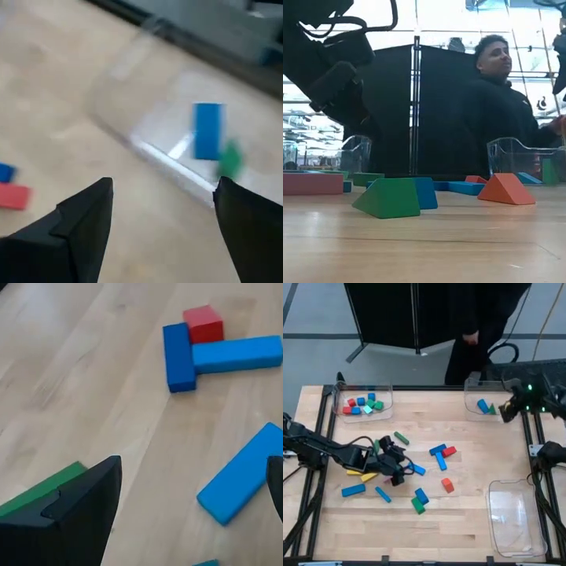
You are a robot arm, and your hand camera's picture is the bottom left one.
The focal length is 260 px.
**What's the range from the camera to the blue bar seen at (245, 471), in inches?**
About 6.6 inches

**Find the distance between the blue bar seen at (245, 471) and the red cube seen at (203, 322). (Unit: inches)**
About 5.4 inches

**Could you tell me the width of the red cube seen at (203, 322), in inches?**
About 1.2 inches

